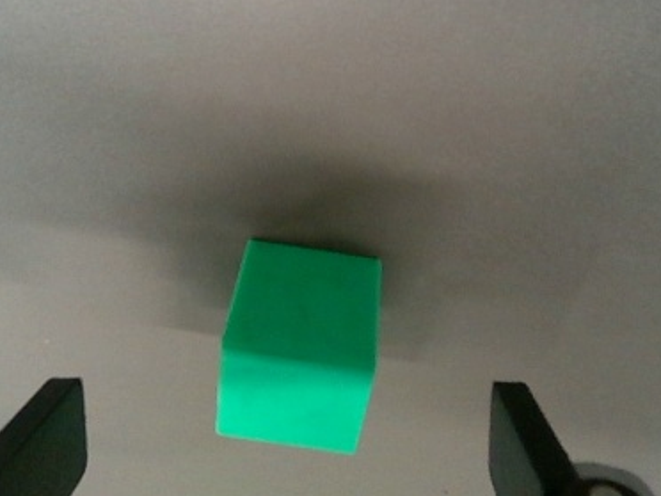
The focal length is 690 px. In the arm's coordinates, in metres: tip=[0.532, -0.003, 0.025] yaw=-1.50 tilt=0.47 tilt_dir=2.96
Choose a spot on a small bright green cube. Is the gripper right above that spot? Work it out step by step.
Small bright green cube: pixel (301, 345)
Spot straight below the gripper: (288, 424)
Gap right in the image ≈ 0.004 m
Gap up in the image ≈ 0.025 m
Image right, in the arm's axes = (cos(yaw), sin(yaw)) = (cos(-1.50), sin(-1.50)) = (0.071, -0.997)
Image up, in the arm's axes = (-sin(yaw), cos(yaw)) = (0.997, 0.071)
Move = gap right × image right + gap up × image up = 0.004 × (0.071, -0.997) + 0.025 × (0.997, 0.071) = (0.025, -0.002) m
Target = tip + move = (0.532, -0.003) + (0.025, -0.002) = (0.557, -0.005) m
Length of the move = √(0.025² + (-0.002)²) = 0.025 m
Lined up (within 0.02 m)? 0.025 ≥ 0.02, so no
